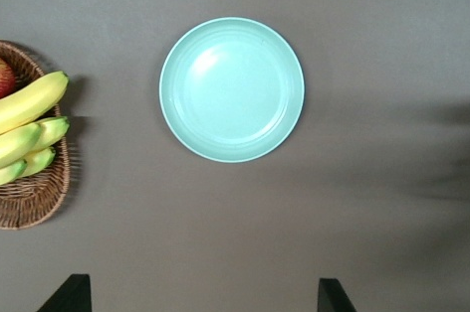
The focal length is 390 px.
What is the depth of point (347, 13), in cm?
52.6
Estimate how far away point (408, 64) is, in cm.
54.0
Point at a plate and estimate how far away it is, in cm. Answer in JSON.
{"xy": [233, 145], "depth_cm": 56.1}
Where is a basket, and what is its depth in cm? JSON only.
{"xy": [17, 205], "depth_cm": 58.9}
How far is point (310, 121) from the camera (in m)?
0.561
